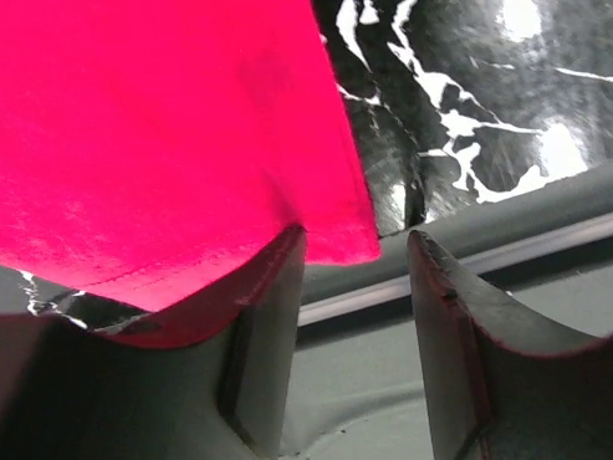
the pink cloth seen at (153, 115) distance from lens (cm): 11.6
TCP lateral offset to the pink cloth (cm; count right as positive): -4.8
